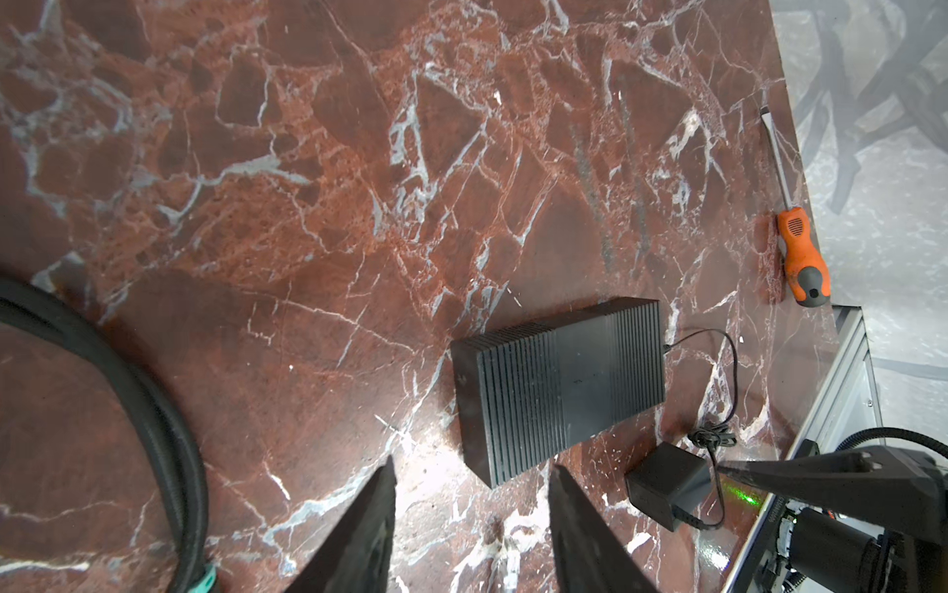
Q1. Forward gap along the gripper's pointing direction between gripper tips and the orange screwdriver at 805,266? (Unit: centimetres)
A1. about 24.8 cm

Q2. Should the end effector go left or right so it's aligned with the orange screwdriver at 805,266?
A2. right

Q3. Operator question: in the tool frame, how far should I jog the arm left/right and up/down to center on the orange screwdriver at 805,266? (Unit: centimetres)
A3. 34.2 cm right and 3.8 cm down

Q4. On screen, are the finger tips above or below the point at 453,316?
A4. below

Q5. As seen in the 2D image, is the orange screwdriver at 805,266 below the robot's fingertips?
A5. no

